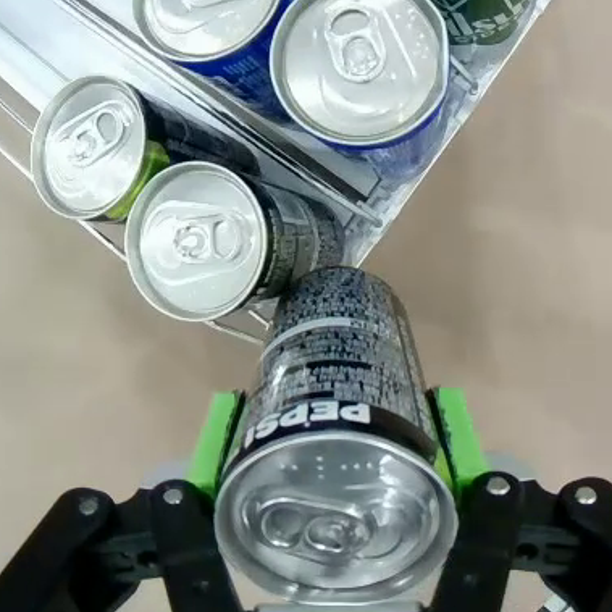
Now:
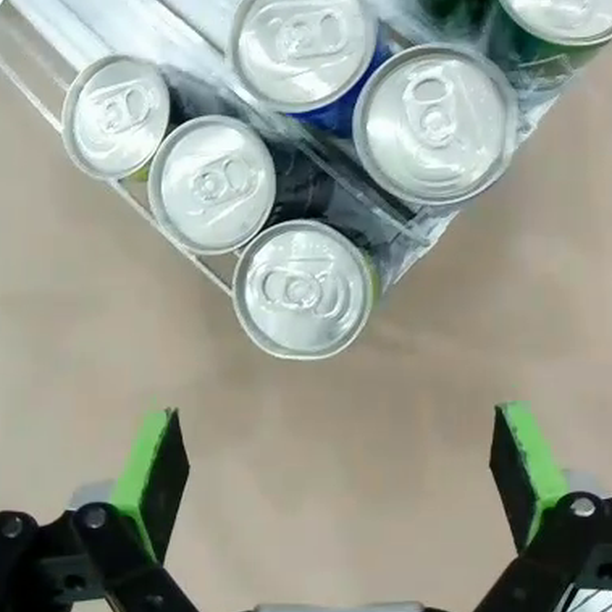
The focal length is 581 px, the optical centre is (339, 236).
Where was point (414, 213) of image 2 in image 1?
[365, 196]
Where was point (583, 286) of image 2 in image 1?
[557, 261]
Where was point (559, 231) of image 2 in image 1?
[524, 204]
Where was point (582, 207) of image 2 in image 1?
[545, 176]
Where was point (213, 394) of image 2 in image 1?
[169, 418]
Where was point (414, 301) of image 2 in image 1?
hidden
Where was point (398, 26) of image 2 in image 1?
hidden
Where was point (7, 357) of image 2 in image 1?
out of view
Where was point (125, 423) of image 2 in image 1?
[80, 457]
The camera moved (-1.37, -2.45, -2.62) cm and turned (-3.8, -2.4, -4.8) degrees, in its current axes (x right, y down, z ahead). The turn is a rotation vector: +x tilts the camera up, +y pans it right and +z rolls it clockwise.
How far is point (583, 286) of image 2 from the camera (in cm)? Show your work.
Same point in image 1: (557, 261)
Lens distortion: too large to triangulate
Depth by eye ≈ 31.2 cm
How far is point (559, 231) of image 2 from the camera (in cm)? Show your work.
Same point in image 1: (524, 204)
Lens distortion: too large to triangulate
Depth by eye ≈ 31.2 cm
